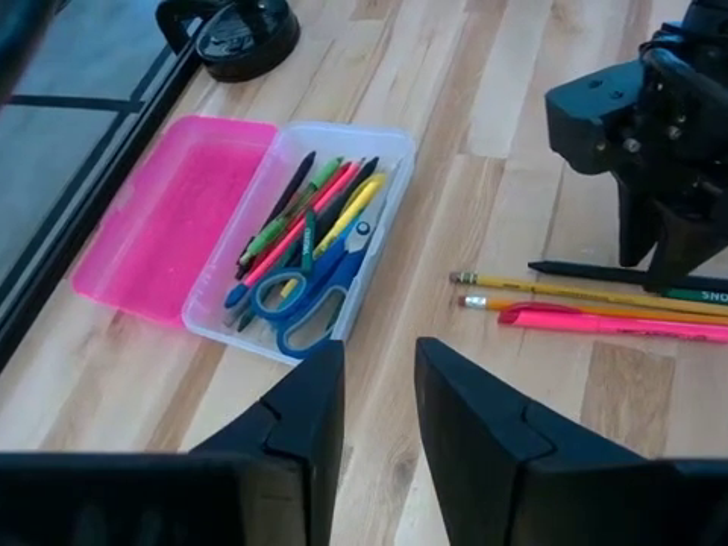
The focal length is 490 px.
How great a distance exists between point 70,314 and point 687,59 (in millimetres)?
516

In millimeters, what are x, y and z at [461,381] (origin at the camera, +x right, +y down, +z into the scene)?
(16, 18, 83)

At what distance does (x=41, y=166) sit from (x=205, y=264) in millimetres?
2192

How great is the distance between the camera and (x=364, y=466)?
328 millimetres

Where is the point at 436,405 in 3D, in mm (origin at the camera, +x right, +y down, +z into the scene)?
(13, 24, 88)

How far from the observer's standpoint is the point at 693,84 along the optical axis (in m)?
0.226

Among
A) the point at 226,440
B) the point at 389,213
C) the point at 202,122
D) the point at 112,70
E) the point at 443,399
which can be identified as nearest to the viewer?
the point at 226,440

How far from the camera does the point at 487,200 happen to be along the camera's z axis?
0.406m

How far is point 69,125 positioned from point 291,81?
84.33 inches

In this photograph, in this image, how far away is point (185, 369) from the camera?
40.1cm

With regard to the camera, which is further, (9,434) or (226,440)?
(9,434)

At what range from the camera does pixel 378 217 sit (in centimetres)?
40.6

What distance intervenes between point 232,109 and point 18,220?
6.208 ft

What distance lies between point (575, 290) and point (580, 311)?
17 millimetres

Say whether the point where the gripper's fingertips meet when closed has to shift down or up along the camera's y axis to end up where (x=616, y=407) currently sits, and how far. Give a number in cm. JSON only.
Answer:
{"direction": "down", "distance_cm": 6.3}

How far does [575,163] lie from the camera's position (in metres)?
0.258

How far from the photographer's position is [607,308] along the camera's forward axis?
0.337 m

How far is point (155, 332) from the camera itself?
427 mm

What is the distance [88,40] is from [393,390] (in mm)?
2961

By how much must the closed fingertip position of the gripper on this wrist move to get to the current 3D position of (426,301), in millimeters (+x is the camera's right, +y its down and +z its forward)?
(43, 1, 267)

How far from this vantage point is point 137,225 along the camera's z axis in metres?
0.481

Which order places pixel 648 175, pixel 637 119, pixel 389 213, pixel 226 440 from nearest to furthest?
pixel 226 440, pixel 637 119, pixel 648 175, pixel 389 213

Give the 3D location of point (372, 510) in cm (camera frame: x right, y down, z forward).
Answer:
(0.5, 15.3, 31.4)

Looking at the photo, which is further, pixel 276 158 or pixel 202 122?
pixel 202 122

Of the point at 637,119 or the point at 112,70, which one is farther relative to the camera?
the point at 112,70

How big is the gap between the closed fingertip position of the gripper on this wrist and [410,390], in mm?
246

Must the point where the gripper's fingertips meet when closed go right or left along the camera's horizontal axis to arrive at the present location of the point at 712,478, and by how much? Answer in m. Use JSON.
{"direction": "right", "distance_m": 0.021}
